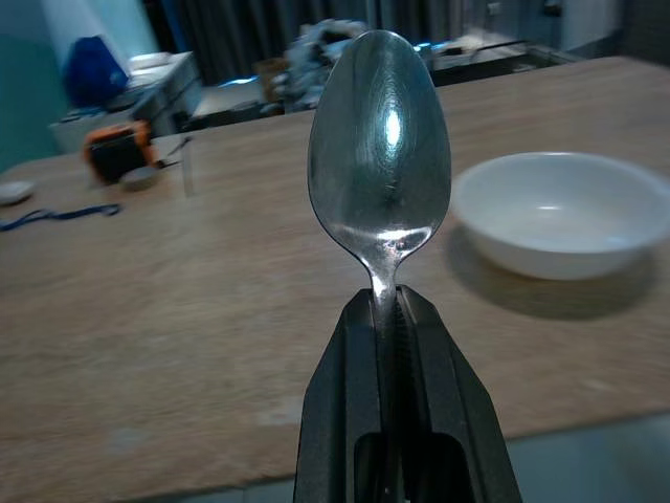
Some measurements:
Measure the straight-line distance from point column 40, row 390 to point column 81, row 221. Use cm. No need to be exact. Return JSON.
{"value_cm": 28}
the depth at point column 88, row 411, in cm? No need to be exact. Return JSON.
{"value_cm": 28}
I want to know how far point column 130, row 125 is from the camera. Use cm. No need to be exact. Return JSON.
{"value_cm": 60}
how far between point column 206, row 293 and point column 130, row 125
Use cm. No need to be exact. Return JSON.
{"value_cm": 36}
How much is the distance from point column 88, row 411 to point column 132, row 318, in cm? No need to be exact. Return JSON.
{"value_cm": 9}
